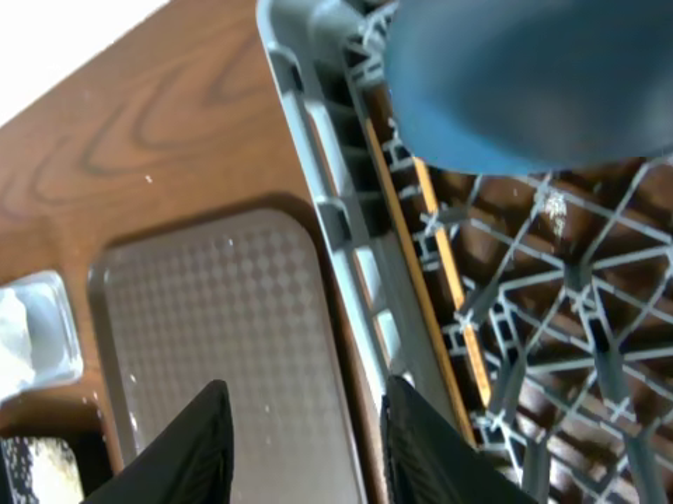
Operator: Of the surface at (541, 385) and the plate @ (527, 84), which is a longer way from the camera?
Robot: the surface at (541, 385)
Operator: Of the surface at (620, 357) and the surface at (398, 395), which is a longer way from the camera?
Robot: the surface at (620, 357)
Operator: Of the surface at (386, 272) and the surface at (51, 74), which is a longer way from the camera?
Robot: the surface at (51, 74)
Operator: Of the surface at (283, 431) and the surface at (3, 91), which is a longer way from the camera?
Robot: the surface at (3, 91)
Operator: The surface at (398, 395) from the plate @ (527, 84), distance, in inches?
Robot: 5.6 inches
Operator: Measure the straight-line distance from the surface at (620, 357) to the surface at (283, 431). Give it in inches.
Robot: 10.6 inches
Operator: How far would I have to move to get from the surface at (51, 74) to the surface at (3, 91) in a straight line, in inches?
Robot: 2.5 inches
